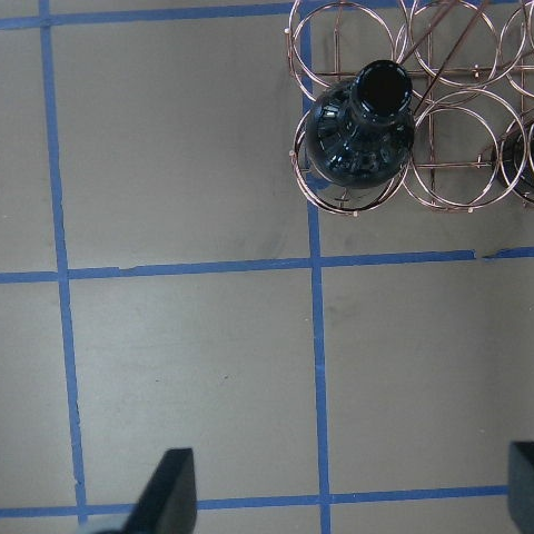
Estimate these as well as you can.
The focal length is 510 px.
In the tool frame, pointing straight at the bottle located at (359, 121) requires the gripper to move up.
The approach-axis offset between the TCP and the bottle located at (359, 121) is 10 cm.
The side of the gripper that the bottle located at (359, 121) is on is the right.
